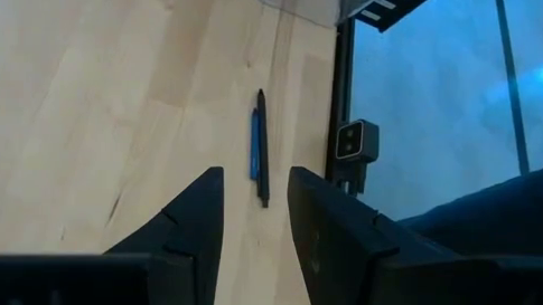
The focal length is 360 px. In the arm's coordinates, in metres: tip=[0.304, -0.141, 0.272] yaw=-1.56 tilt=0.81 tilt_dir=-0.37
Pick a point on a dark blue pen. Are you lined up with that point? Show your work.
Dark blue pen: pixel (254, 148)
Where the gripper would land if it went straight down: (128, 246)
Error right in the picture ≈ 0.132 m
Error up in the picture ≈ 0.113 m
Picture right, in the arm's axes = (cos(yaw), sin(yaw)) = (cos(-1.56), sin(-1.56)) = (0.011, -1.000)
Picture up, in the arm's axes = (-sin(yaw), cos(yaw)) = (1.000, 0.011)
Move = error right · picture right + error up · picture up = 0.132 · (0.011, -1.000) + 0.113 · (1.000, 0.011) = (0.114, -0.131) m
Goal = tip + move = (0.304, -0.141) + (0.114, -0.131) = (0.418, -0.272) m
Length of the move = √(0.114² + (-0.131)²) = 0.174 m
Lined up (within 0.02 m)? 0.174 ≥ 0.02, so no
